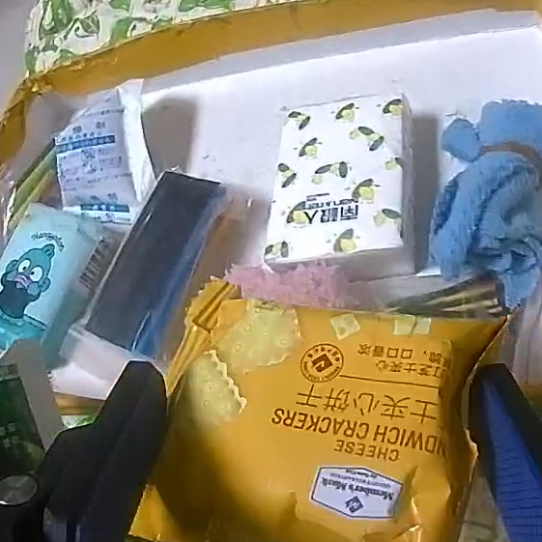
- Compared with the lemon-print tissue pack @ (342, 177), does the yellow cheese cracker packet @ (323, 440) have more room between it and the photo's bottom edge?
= no
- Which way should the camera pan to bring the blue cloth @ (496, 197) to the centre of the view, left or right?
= right
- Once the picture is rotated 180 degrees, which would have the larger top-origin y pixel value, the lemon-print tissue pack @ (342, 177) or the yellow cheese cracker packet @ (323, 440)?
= the lemon-print tissue pack
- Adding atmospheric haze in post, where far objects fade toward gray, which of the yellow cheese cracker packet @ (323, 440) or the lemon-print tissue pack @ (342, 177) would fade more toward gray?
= the lemon-print tissue pack
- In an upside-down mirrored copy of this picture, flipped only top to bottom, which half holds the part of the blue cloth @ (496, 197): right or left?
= right
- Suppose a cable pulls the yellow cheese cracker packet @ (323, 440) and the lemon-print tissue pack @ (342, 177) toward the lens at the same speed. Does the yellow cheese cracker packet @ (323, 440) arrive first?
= yes
